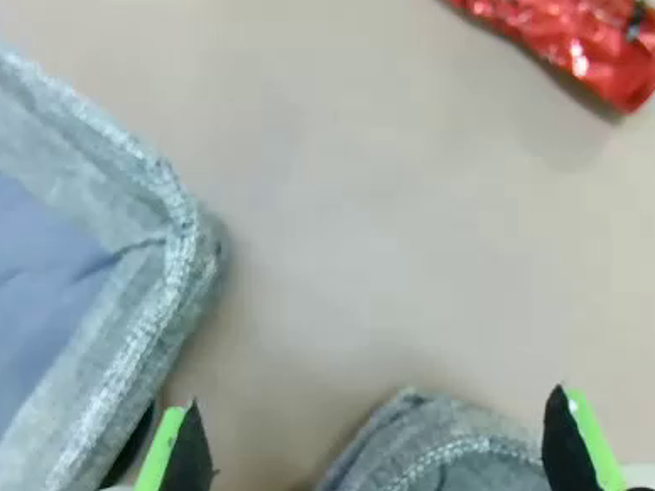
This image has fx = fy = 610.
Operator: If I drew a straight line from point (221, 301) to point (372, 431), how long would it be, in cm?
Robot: 7.8 centimeters
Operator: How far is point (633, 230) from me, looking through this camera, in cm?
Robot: 26.5 centimeters
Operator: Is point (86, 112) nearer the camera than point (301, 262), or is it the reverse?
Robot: Point (86, 112)
